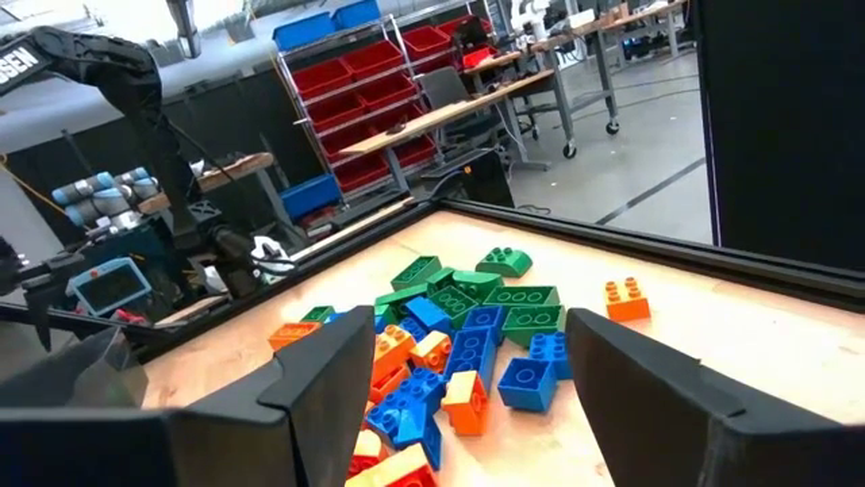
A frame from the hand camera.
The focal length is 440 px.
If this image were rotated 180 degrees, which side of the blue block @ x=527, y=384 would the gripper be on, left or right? Right.
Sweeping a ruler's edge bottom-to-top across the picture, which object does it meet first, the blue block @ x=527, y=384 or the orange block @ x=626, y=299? The blue block.
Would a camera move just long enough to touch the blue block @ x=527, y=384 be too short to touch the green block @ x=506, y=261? Yes.
